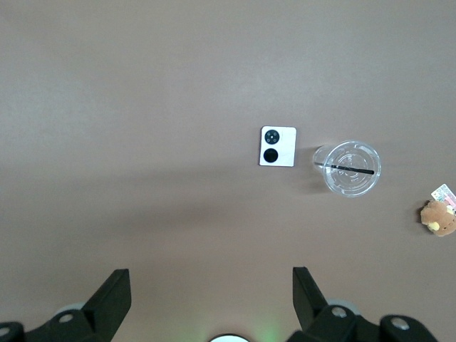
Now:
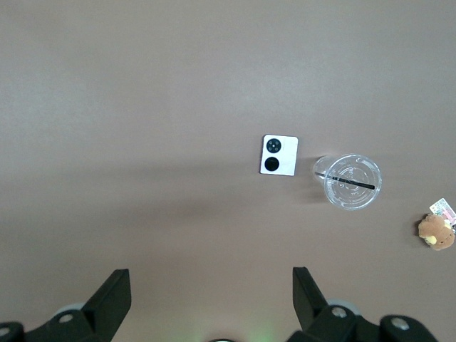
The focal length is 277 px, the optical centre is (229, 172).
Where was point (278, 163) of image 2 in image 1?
[277, 154]
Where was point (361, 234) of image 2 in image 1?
[363, 223]
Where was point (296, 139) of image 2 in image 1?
[294, 129]
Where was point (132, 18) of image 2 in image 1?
[126, 15]
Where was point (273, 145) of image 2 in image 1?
[271, 136]
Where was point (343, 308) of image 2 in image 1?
on the gripper
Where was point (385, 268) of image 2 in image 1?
[388, 257]
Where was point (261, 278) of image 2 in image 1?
[265, 272]
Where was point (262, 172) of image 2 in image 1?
[261, 164]
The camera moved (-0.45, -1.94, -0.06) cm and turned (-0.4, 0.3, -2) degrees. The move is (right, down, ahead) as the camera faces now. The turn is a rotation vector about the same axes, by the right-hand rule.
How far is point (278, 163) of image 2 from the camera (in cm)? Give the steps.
Match in image 1: (277, 154)
Lens distortion: small
Without the rotation = (277, 154) rotated by (0.4, -0.3, 2) degrees = (276, 154)
Shift in y = 154 - 163 = -9 px, too small to triangulate
Estimated depth ≈ 60.0 cm
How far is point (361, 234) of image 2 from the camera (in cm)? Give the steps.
Match in image 1: (363, 223)
Lens distortion: small
Without the rotation = (363, 223) rotated by (0.4, -0.3, 2) degrees = (359, 225)
Shift in y = 225 - 234 = -9 px, too small to triangulate
Estimated depth ≈ 63.4 cm
